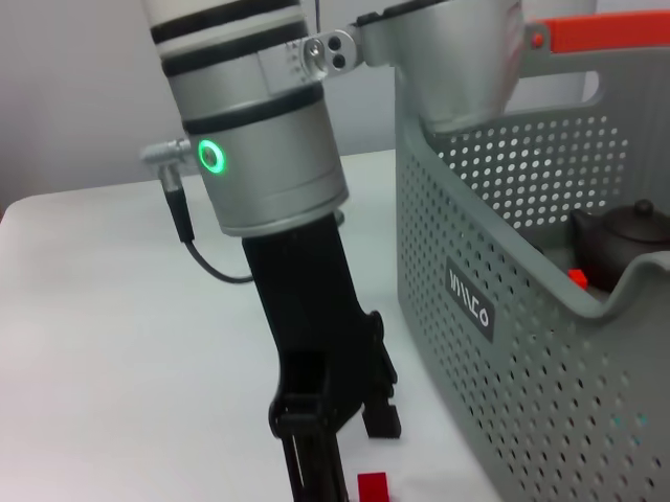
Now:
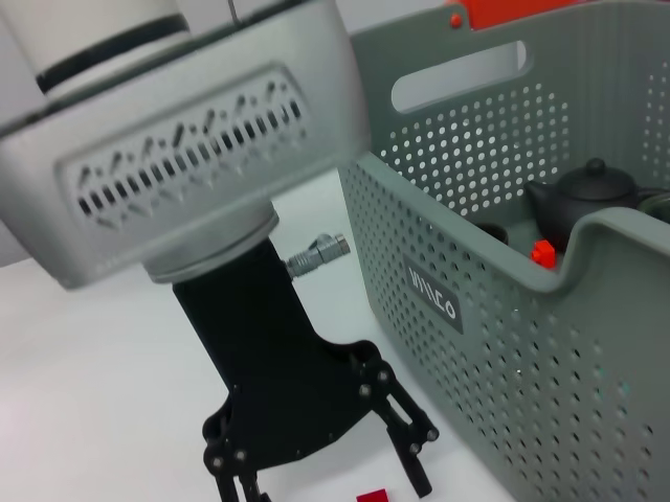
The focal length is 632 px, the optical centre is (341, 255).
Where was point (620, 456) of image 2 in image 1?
[623, 483]
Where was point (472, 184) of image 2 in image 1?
[519, 201]
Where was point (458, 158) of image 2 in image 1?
[511, 173]
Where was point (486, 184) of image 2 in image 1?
[533, 204]
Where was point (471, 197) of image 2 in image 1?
[515, 213]
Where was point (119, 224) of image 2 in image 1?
moved
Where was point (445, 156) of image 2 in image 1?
[499, 169]
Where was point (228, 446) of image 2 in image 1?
moved
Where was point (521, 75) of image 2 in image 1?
[590, 105]
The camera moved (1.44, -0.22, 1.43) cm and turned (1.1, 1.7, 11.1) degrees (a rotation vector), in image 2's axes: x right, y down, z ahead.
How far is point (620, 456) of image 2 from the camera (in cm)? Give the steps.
Match in image 1: (623, 483)
Lens distortion: small
Corrected for the turn = (623, 483) rotated by (-1.1, -1.7, -11.1) degrees = (642, 437)
Parallax in x = 642 - 620 = 22 px
Pixels from centre = 642 - 341 = 301 px
Depth = (focal length * move right - pixels from centre * move ahead) / parallax = (632 * 1.44 - 301 * 1.43) / 22 = (910.08 - 430.43) / 22 = 479.65 / 22 = 21.8 cm
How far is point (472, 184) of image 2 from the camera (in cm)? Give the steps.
Match in image 1: (519, 201)
Lens distortion: small
Corrected for the turn = (519, 201) rotated by (-1.1, -1.7, -11.1) degrees = (486, 182)
Parallax in x = 486 - 472 = 14 px
Pixels from centre = 486 - 341 = 145 px
Depth = (focal length * move right - pixels from centre * move ahead) / parallax = (632 * 1.44 - 145 * 1.43) / 14 = (910.08 - 207.35) / 14 = 702.73 / 14 = 50.2 cm
